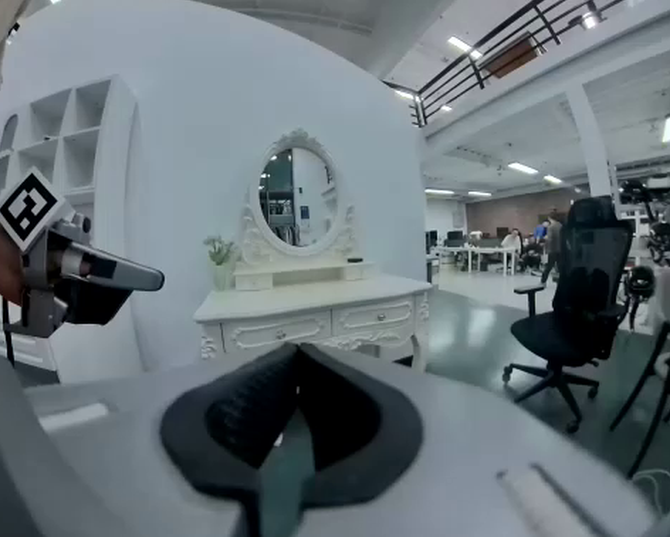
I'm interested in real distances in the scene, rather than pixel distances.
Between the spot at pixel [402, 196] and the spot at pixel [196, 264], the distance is 1365 mm.
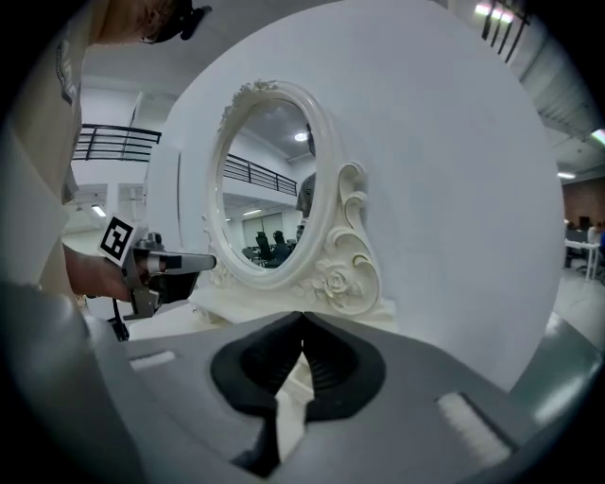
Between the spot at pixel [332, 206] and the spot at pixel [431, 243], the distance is 213 mm.
